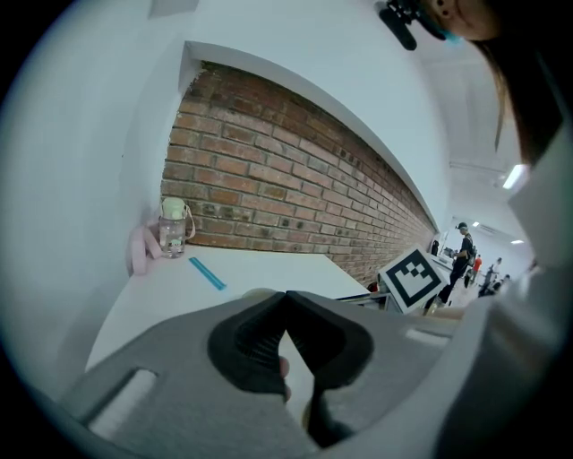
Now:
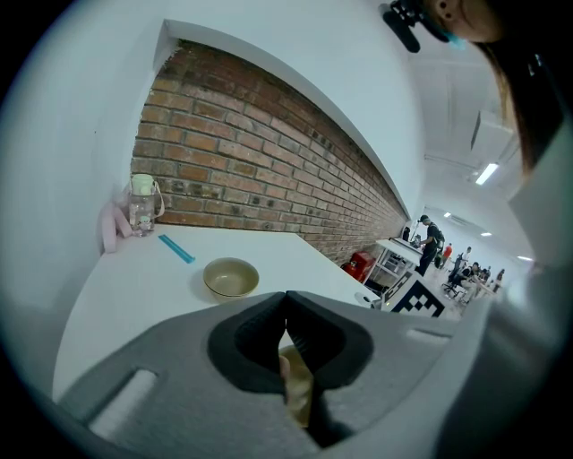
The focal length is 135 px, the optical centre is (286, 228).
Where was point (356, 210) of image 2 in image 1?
[385, 227]
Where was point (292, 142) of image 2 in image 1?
[320, 162]
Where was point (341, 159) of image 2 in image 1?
[369, 176]
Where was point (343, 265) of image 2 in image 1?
[370, 285]
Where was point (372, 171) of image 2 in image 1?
[400, 186]
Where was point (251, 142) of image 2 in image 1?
[280, 164]
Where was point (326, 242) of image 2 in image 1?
[354, 262]
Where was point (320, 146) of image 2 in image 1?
[349, 164]
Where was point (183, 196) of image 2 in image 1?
[213, 219]
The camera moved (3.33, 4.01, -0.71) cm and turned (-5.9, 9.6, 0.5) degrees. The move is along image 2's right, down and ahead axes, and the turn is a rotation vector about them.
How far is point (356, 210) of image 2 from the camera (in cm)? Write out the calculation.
In image 1: (385, 227)
Lens distortion: too large to triangulate
Estimated depth ~ 118.1 cm
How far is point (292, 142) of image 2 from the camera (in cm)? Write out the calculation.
In image 1: (320, 162)
Lens distortion: too large to triangulate
Estimated depth ~ 58.0 cm
